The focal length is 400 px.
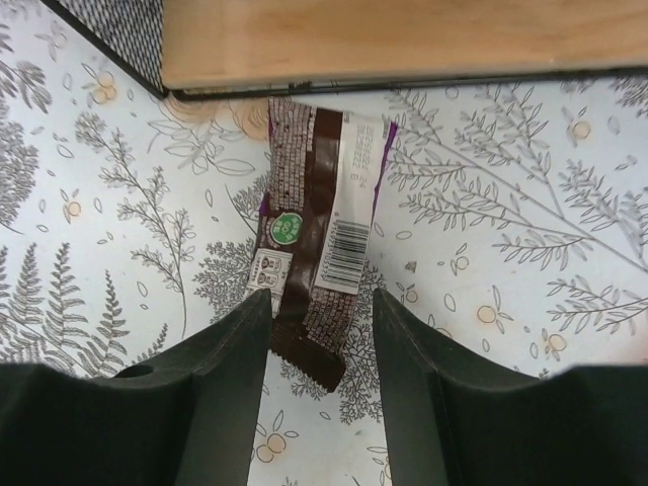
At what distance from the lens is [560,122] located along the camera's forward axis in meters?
0.185

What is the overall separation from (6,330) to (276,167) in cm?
17.6

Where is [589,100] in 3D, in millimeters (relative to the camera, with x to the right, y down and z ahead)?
(124, -68, 184)

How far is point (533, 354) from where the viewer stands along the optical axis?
0.183 meters

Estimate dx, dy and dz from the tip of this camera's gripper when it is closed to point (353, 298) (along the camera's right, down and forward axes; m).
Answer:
(0.015, 0.004, 0.030)

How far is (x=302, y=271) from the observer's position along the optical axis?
177mm

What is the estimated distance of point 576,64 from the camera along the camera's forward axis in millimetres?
173

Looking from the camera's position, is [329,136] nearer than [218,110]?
Yes

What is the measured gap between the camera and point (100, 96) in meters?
0.214

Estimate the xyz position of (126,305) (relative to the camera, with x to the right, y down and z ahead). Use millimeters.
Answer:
(-104, 30, 208)

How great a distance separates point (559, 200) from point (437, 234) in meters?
0.058

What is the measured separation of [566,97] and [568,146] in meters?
0.023

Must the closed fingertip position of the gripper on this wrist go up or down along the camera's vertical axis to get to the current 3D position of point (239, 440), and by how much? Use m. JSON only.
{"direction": "down", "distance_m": 0.028}

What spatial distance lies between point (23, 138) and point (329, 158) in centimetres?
17.5

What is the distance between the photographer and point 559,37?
6.77 inches

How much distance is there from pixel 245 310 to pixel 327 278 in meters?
0.064

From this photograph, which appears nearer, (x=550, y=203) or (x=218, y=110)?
(x=550, y=203)

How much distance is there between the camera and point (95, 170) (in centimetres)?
21.3

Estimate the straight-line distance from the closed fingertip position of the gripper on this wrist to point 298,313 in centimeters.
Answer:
3.1

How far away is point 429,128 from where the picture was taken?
192mm

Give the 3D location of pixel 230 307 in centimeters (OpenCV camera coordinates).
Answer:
(-4.7, 3.0, 20.1)

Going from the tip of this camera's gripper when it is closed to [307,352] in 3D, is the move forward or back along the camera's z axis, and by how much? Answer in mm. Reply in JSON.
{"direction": "forward", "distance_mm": 33}

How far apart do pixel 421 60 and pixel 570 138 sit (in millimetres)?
79

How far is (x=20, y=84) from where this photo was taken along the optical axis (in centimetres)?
22.0

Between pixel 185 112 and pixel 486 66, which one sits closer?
pixel 486 66
